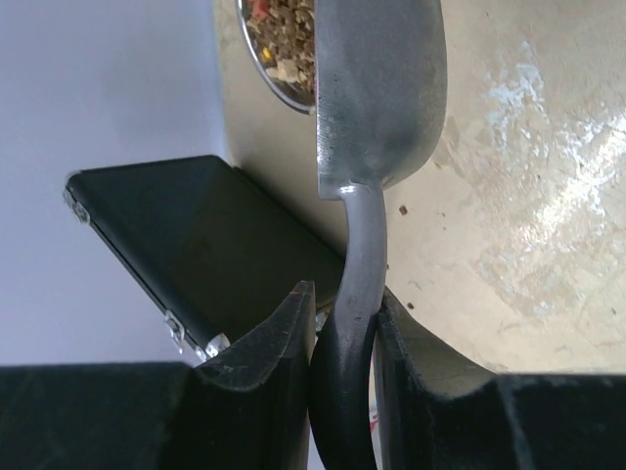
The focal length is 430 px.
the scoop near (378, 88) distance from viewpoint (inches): 4.5
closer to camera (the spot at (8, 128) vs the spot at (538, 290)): spot at (538, 290)
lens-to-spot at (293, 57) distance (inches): 14.0
